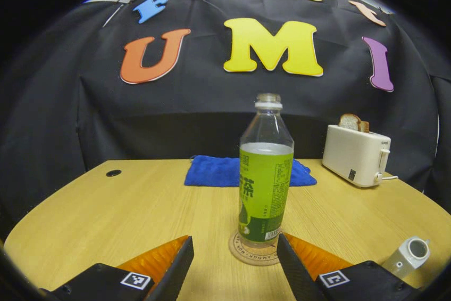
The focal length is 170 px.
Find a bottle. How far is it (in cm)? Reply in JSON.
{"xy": [267, 144], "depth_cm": 14.5}
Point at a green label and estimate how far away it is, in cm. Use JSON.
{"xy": [265, 168], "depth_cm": 14.9}
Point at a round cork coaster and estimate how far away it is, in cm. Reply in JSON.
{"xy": [256, 256], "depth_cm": 17.8}
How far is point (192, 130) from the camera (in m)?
0.517
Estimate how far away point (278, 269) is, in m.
0.159
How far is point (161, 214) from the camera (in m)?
0.260
